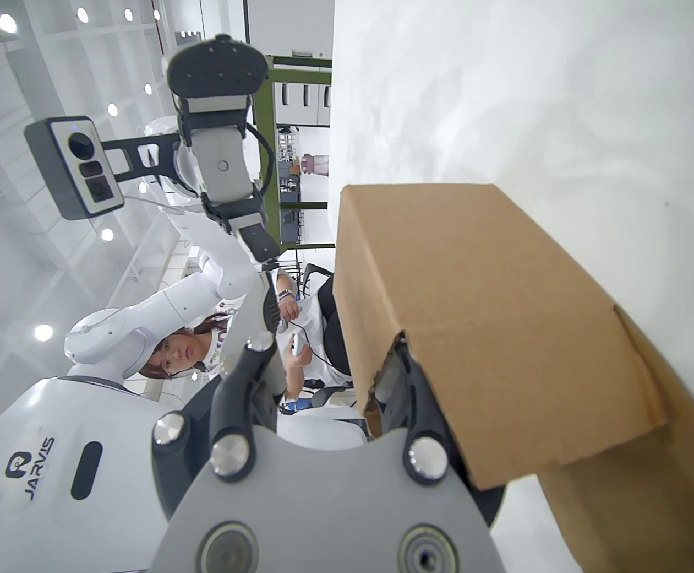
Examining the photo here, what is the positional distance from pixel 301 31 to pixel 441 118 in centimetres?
143.8

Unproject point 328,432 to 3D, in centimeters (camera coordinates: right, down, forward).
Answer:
(-3.6, 27.6, 51.0)

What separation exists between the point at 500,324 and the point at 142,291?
241.87 inches

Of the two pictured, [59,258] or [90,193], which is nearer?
[90,193]

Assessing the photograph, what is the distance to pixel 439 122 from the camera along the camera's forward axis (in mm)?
164

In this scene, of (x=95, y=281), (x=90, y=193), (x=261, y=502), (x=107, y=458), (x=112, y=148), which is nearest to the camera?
(x=261, y=502)

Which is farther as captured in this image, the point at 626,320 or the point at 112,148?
the point at 112,148

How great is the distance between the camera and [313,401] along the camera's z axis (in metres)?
0.86

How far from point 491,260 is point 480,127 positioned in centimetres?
8.5

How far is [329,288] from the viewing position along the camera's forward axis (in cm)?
97.9

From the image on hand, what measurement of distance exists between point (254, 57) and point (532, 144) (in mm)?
153

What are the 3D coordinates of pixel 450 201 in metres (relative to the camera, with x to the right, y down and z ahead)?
(0.044, -0.037, 0.110)

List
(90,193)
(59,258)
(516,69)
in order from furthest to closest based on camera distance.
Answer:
(59,258) → (90,193) → (516,69)

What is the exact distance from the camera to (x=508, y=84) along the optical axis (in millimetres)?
108

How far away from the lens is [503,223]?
0.350ft

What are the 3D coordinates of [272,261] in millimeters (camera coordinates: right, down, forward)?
(-56, -20, 195)

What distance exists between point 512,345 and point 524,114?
9.9 cm

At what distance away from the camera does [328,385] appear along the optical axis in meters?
0.99

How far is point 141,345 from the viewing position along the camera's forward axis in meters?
0.51

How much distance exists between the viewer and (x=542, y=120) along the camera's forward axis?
0.10m

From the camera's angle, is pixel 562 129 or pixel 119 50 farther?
pixel 119 50

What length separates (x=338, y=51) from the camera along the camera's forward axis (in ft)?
1.25

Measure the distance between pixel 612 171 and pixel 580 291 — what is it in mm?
40
